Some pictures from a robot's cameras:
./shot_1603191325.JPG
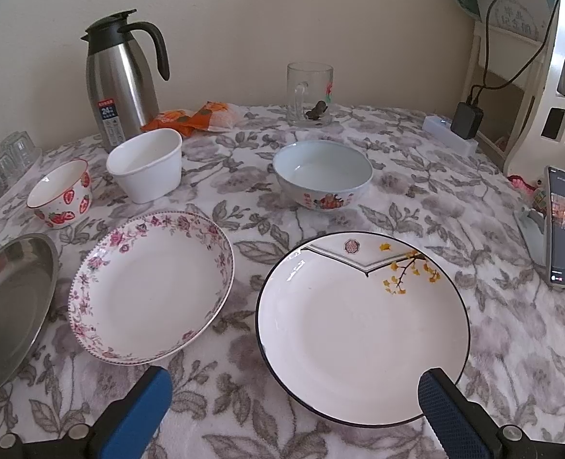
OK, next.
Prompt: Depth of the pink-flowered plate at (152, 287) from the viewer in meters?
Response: Looks like 0.277m.

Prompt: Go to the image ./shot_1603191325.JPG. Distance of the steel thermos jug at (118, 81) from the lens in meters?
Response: Its depth is about 0.420m.

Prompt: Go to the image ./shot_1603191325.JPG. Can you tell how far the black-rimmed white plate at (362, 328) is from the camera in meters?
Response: The depth is 0.240m.

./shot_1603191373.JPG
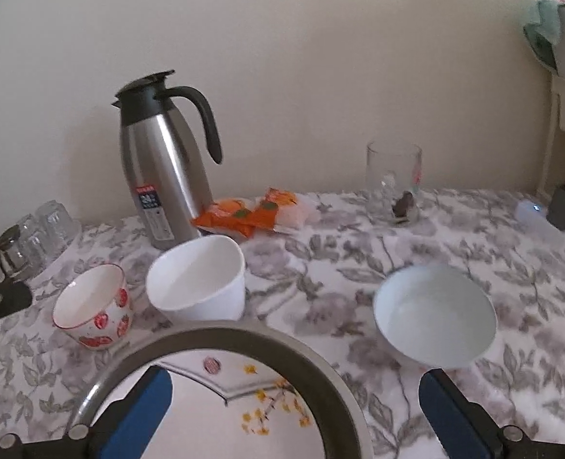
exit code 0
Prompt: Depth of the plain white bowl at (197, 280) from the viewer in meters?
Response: It's 0.360m away.

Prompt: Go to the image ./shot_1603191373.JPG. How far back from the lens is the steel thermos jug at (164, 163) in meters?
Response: Its depth is about 0.401m.

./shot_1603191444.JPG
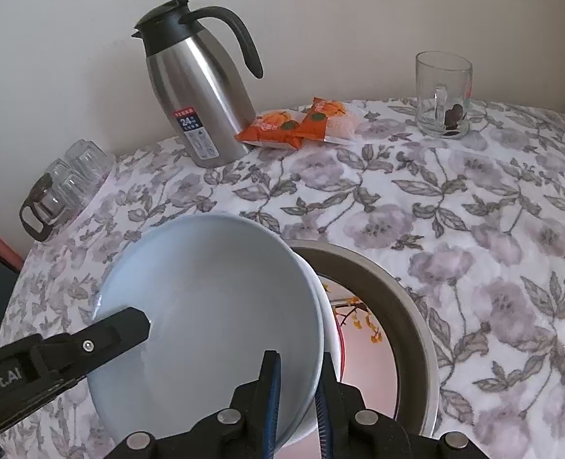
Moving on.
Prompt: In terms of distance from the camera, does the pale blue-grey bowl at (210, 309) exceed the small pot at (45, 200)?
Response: No.

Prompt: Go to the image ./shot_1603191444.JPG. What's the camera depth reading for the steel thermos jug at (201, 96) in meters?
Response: It's about 0.375m away.

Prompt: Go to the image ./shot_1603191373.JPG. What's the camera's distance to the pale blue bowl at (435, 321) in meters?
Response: It's about 0.246m away.

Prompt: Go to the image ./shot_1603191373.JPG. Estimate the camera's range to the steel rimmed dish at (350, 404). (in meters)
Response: That's 0.158m.

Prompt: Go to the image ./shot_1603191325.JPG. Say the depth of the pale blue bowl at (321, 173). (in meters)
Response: The camera is 0.371m from the pale blue bowl at (321, 173).

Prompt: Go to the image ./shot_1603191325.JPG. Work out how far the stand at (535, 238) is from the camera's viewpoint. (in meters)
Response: Approximately 0.325m.

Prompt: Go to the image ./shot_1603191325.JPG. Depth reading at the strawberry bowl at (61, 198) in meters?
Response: 0.321m.

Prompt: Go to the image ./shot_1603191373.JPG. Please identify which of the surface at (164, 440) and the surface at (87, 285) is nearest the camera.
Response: The surface at (164, 440), by the look of it.

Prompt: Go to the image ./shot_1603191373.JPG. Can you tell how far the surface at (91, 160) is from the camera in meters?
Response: The camera is 0.567m from the surface at (91, 160).

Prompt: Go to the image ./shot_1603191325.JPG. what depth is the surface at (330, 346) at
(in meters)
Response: Roughly 0.229m.

